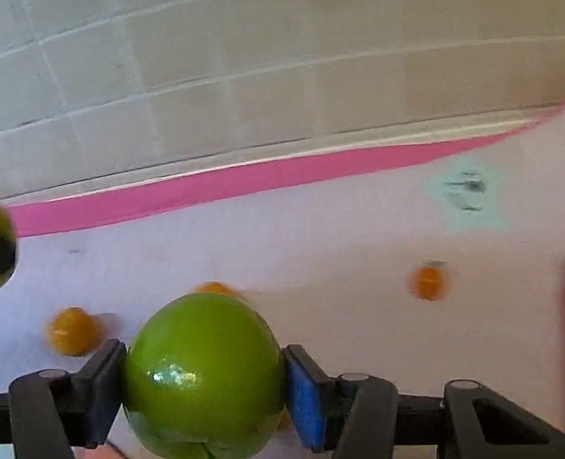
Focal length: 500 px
Quick sanity check: the point at (45,141) more than 200 millimetres out from the camera?
yes
Distance of the point at (490,204) relative to the spot located at (338,241)? I need it in millimeters. A rough figure will do. Use a full sentence.
The point at (490,204) lies at a distance from the spot located at (338,241) of about 130 millimetres.
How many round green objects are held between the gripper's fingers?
There is one round green object between the gripper's fingers.
What is the distance between the camera and the spot located at (338,241)? I need it in millimeters. A rough figure will do. Use a full sentence.
The z-distance from the camera to the spot located at (338,241) is 386 millimetres.
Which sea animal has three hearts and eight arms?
The octopus has three hearts and eight arms.
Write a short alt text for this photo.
A black gripper holds a shiny round green fruit above a pale surface with a pink edge, with small orange objects scattered nearby.
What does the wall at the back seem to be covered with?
Pale rectangular tiles
Guess how far the point at (490,204) is from the lens. I need it in millimeters. A rough figure will do. Use a full sentence.
Seen from the camera, the point at (490,204) lies at a depth of 383 millimetres.
